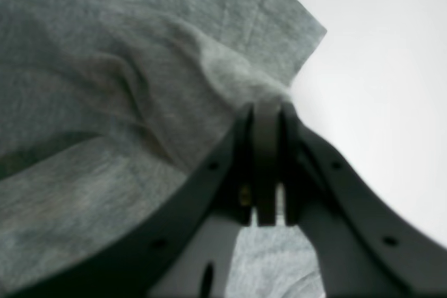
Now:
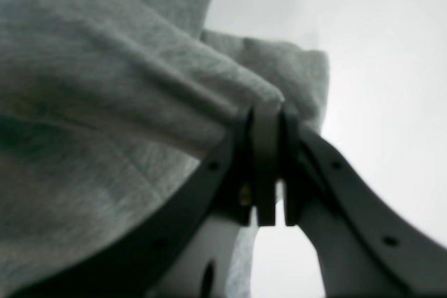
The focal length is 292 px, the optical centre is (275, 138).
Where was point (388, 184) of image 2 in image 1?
hidden
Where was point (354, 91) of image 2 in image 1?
hidden
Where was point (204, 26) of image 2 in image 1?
hidden
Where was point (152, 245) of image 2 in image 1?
on the gripper
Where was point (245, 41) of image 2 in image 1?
hidden
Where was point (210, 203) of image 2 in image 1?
on the gripper
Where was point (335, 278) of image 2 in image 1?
on the gripper
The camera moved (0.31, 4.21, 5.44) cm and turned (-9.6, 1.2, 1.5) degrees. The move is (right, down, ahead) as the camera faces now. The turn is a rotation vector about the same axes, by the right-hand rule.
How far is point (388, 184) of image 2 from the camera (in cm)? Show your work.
Match in image 1: hidden, so can't triangulate
Estimated depth ≈ 26.3 cm
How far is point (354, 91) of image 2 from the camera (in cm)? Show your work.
Match in image 1: hidden, so can't triangulate
Estimated depth ≈ 22.1 cm
